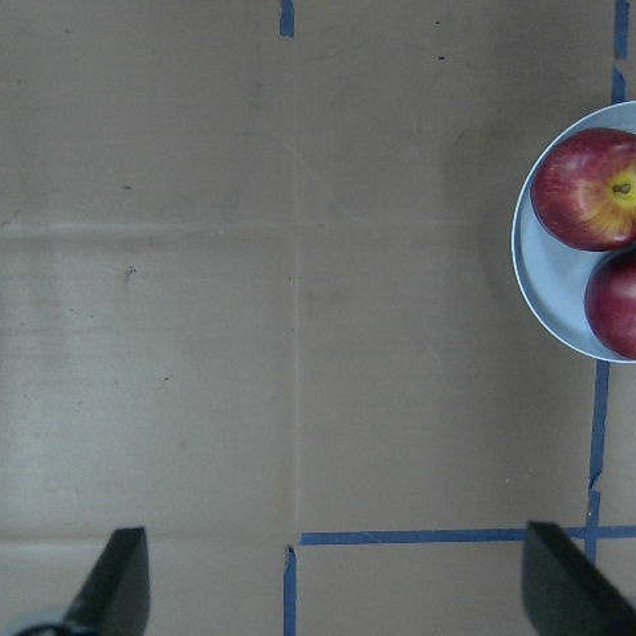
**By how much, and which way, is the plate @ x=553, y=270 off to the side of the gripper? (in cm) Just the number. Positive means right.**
+18.1

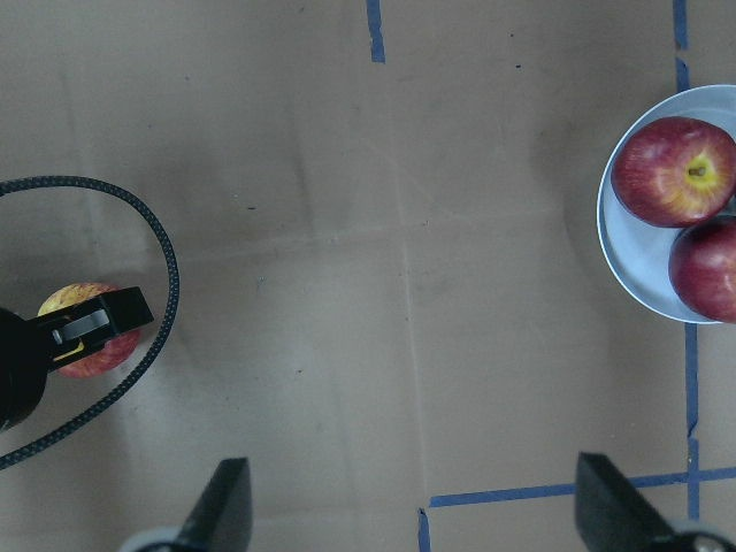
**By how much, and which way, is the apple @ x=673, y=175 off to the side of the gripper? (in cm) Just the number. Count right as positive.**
+18.9

